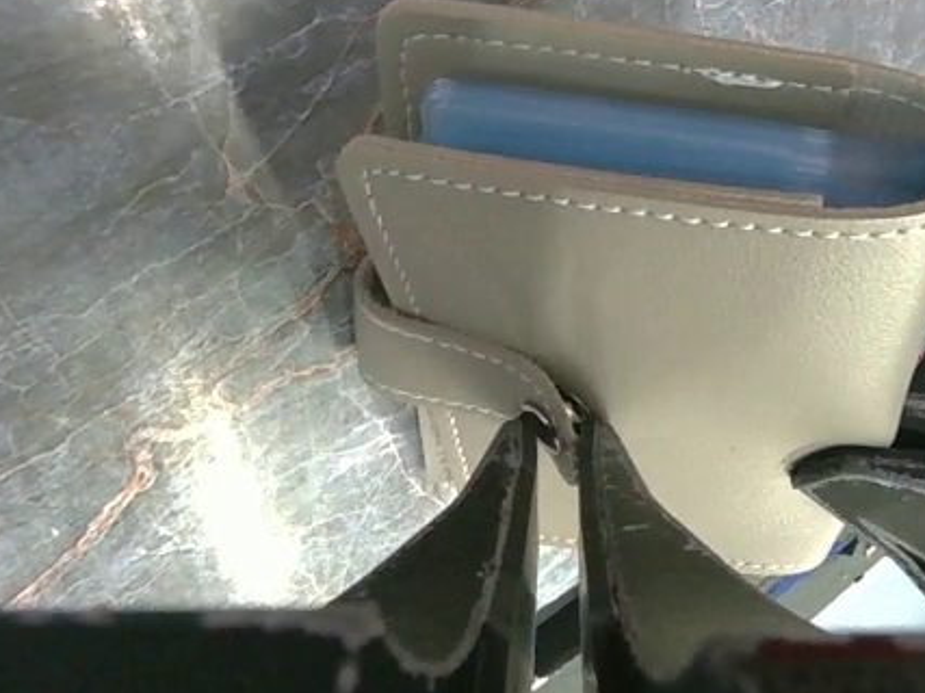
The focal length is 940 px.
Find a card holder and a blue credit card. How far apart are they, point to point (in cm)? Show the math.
Card holder: pixel (718, 306), depth ≈ 12.0 cm
Blue credit card: pixel (577, 131), depth ≈ 11.5 cm
Difference in the image plane ≈ 2.8 cm
Depth difference = 12.0 - 11.5 = 0.5 cm
Distance = √(difference in the image plane² + depth difference²) = √(2.8² + 0.5²) = 2.8 cm
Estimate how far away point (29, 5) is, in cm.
10.0
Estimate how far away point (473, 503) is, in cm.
10.4
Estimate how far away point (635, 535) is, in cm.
9.4
